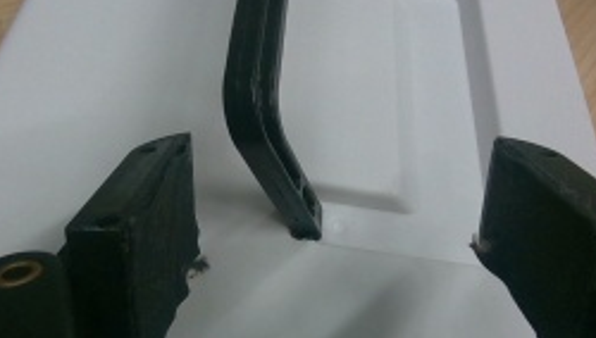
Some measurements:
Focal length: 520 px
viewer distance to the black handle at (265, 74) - 93 mm.
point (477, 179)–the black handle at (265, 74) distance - 79 mm.
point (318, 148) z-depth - 138 mm.
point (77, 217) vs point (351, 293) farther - Point (351, 293).
